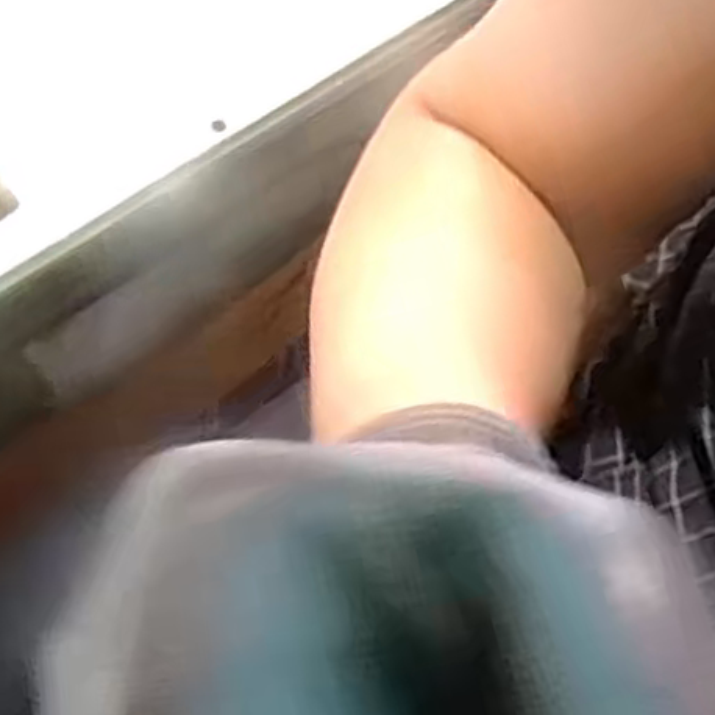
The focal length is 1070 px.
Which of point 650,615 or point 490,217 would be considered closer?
point 650,615

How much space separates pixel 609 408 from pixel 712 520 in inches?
2.35

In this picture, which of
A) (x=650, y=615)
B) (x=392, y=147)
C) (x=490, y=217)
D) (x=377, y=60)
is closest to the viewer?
(x=650, y=615)

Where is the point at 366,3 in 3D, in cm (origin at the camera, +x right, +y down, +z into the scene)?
(0.8, -34.1, 102.0)

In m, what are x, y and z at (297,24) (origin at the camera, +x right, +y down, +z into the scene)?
(-0.061, -0.337, 1.065)

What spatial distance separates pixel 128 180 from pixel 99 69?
0.18m

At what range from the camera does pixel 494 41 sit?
0.34 meters

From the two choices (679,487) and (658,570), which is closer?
(658,570)

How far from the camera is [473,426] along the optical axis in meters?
0.21

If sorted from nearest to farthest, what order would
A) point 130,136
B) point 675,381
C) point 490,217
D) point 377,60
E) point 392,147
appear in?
point 490,217 → point 392,147 → point 675,381 → point 377,60 → point 130,136

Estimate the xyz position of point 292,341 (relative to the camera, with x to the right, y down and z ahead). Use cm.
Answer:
(-5.5, -1.4, 89.0)

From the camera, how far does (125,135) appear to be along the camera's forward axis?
1.10 m

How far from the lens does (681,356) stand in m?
0.39

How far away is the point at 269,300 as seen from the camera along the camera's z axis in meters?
0.83

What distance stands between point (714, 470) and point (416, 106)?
156mm

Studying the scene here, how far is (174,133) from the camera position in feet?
3.64

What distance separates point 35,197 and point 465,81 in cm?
86.5

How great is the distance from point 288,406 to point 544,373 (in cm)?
64.8

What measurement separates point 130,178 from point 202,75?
0.569ft

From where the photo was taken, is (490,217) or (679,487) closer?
(490,217)

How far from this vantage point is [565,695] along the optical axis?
117 mm

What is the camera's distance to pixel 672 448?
0.38 metres

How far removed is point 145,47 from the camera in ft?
3.30
